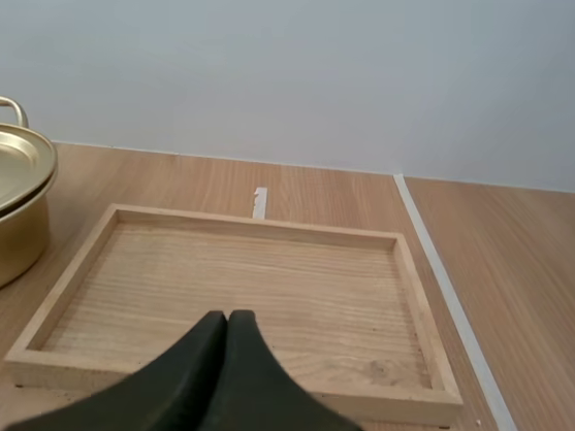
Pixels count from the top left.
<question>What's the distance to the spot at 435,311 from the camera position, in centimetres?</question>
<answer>31.6 cm.</answer>
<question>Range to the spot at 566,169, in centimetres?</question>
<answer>Roughly 49.6 cm from the viewpoint.</answer>
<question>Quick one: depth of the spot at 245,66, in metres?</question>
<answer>Somewhere near 0.426 m.</answer>
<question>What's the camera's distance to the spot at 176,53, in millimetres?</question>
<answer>418 mm or so.</answer>
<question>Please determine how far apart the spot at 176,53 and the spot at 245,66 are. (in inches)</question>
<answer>Best guess: 2.9 in.</answer>
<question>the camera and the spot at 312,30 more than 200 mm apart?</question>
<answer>Yes.</answer>
